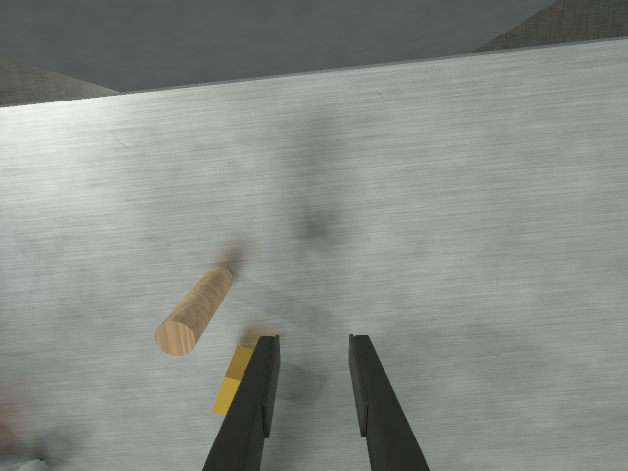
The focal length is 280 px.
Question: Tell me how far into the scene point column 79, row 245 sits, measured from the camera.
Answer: About 0.192 m.

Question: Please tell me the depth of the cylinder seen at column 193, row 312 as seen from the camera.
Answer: About 0.144 m.

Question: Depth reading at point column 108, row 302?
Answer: About 0.205 m.

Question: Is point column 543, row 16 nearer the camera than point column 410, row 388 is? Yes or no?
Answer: No.

